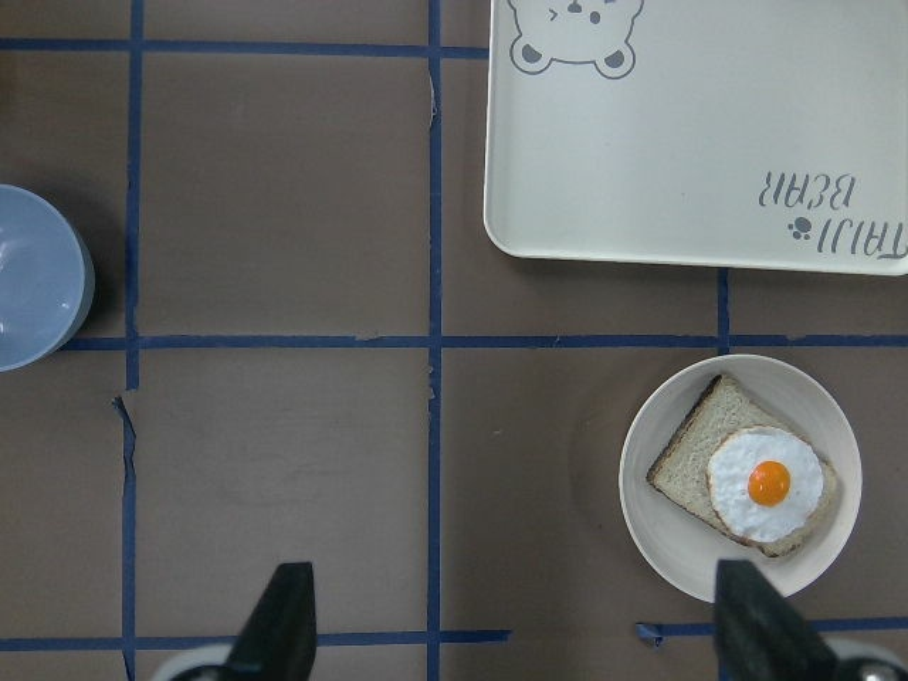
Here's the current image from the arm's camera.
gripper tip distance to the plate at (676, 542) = 0.419 m
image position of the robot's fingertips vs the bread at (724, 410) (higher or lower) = lower
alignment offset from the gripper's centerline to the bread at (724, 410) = right 0.197 m / down 0.037 m
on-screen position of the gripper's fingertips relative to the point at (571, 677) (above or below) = above
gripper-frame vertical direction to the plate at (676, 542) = down
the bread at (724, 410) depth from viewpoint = 0.524 m
